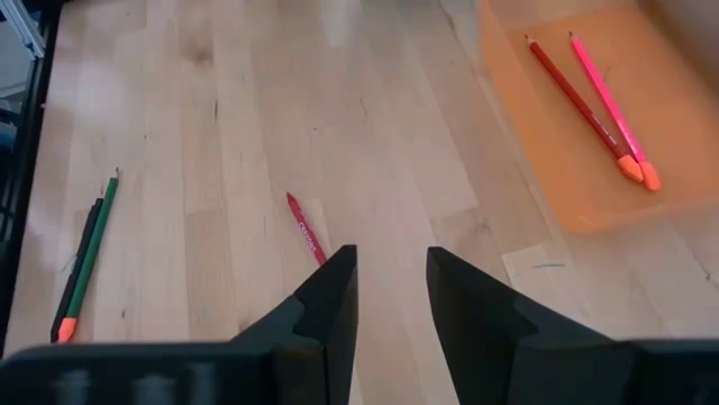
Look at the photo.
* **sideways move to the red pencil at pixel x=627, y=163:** 22.2 centimeters right.
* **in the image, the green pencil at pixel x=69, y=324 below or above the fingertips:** Below.
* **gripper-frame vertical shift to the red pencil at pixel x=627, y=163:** 2.6 centimeters down.
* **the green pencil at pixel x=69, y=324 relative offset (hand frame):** 28.2 centimeters left, 17.1 centimeters down and 17.8 centimeters forward.
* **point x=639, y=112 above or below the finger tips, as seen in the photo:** Above.
